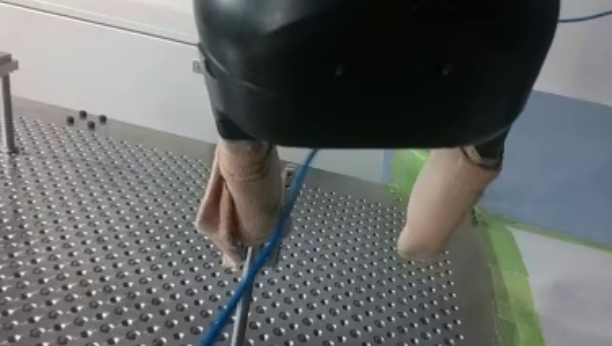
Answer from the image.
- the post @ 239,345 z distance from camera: 12.5 in.
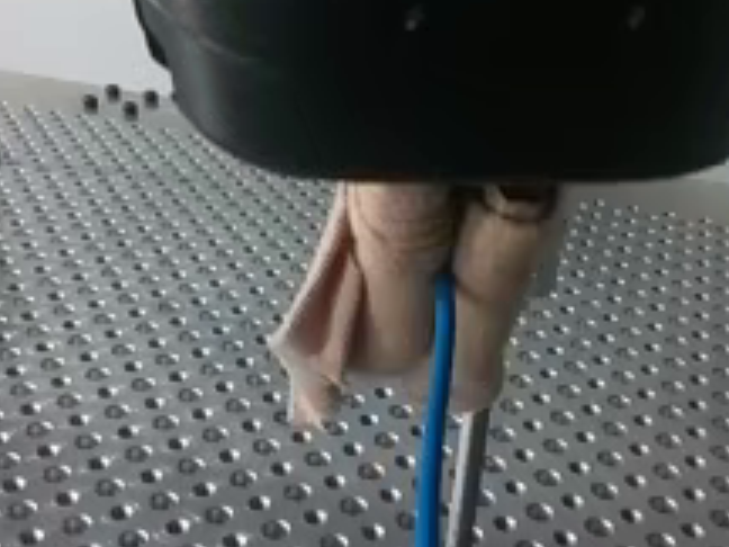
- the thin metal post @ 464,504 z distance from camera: 11.9 in.
